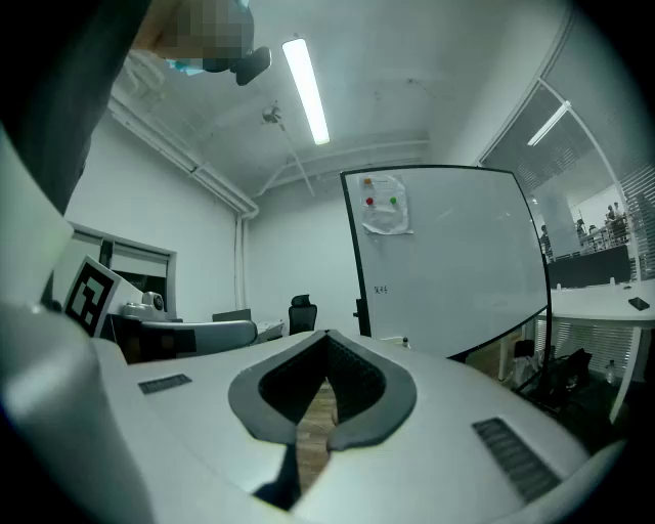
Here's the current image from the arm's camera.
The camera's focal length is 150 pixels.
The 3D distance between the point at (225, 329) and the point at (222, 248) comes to 9.2 ft.
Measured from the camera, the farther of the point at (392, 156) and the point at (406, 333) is the point at (392, 156).
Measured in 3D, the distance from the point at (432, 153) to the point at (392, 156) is 2.5 ft.
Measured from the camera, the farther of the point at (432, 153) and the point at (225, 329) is the point at (432, 153).
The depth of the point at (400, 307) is 1.8 ft.
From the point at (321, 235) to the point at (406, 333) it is 7.5 ft.
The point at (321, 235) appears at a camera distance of 8.7 ft.
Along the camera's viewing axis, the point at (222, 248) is 7.7 ft out.
